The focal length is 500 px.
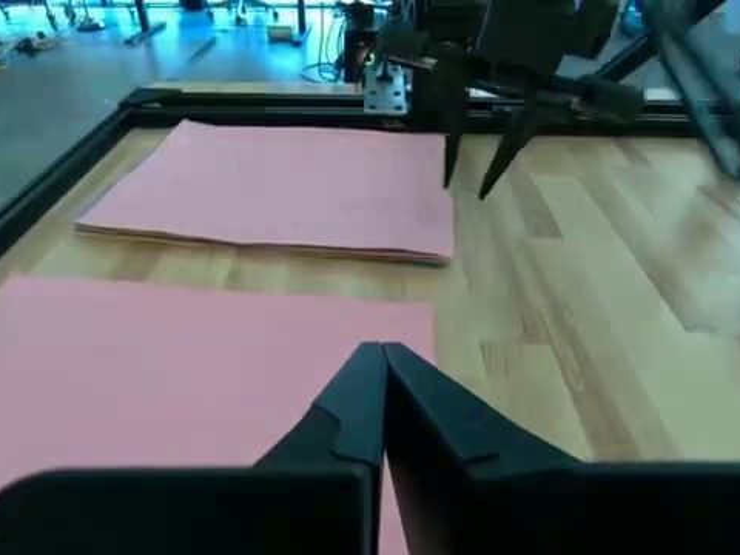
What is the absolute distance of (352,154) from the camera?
53.0 centimetres

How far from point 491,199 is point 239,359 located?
281mm

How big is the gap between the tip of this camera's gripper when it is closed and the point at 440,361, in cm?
19.9

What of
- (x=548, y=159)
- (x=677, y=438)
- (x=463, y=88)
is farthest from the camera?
(x=548, y=159)

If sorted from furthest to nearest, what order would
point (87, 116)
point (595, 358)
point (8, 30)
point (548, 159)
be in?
point (8, 30), point (87, 116), point (548, 159), point (595, 358)

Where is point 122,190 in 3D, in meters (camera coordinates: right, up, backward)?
(-0.230, 0.081, -0.451)

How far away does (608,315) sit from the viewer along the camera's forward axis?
343 millimetres

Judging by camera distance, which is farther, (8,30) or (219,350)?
(8,30)

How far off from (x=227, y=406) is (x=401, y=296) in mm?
141

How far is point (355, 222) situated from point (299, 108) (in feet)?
0.809

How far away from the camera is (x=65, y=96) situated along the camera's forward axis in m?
2.978

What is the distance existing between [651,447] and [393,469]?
8.79 inches

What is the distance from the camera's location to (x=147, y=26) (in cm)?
444.0

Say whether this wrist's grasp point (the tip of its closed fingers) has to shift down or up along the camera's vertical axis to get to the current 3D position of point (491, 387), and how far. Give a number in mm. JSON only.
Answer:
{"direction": "down", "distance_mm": 43}

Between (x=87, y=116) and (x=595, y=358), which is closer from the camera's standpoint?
(x=595, y=358)

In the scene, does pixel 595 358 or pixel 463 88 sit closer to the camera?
pixel 595 358

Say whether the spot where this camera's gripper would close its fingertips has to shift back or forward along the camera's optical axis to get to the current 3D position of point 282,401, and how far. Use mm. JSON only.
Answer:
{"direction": "forward", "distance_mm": 164}

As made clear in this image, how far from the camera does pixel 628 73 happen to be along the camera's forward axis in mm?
557

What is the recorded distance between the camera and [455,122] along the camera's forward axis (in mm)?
358

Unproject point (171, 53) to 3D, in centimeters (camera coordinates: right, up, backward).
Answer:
(-152.8, 172.8, -376.0)

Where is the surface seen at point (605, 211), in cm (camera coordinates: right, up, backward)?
(20.7, 5.8, -45.3)

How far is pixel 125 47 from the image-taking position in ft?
12.844

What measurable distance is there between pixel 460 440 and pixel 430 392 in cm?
1.6

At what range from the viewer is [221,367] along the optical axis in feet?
0.954

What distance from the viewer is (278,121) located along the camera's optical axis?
1.960 ft

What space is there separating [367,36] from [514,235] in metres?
2.248

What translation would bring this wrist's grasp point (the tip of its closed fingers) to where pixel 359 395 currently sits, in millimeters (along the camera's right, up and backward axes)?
(-6, 2, 31)
